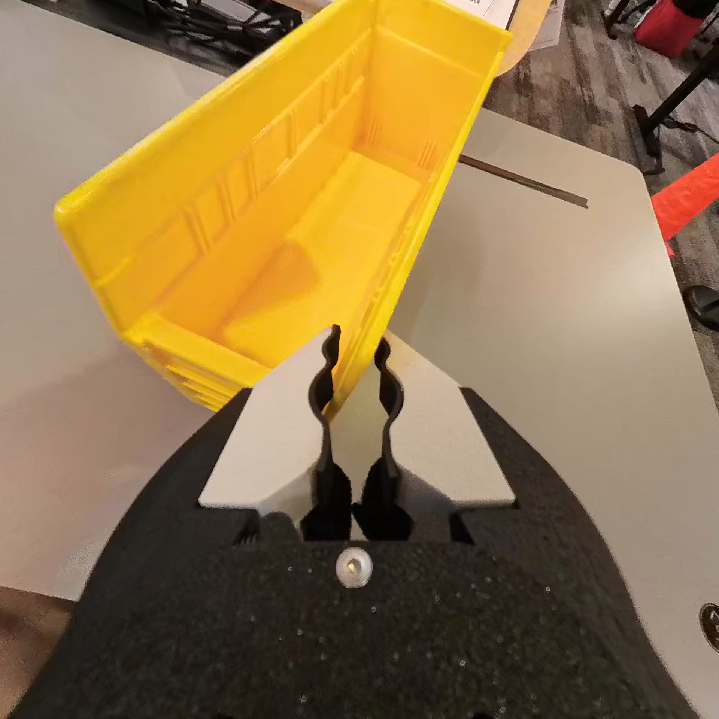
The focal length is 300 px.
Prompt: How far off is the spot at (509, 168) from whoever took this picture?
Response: 18.7 in

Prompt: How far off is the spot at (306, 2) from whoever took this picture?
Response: 11.8 in

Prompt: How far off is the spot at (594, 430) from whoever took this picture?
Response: 12.3 in

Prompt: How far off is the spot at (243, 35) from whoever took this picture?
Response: 17.2 in

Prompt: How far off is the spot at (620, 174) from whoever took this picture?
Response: 21.1 in

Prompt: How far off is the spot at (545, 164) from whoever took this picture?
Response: 19.8 in

